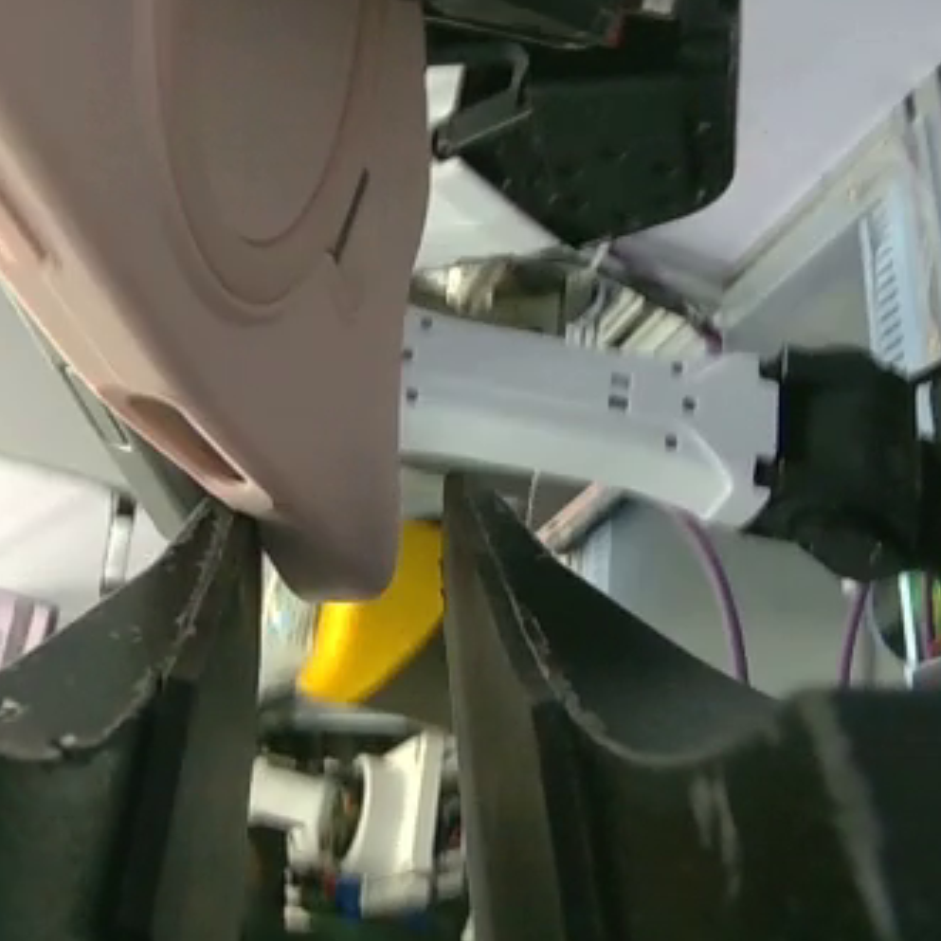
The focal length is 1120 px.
| end effector tip to the pink case at (160, 103) distance | 0.076m |
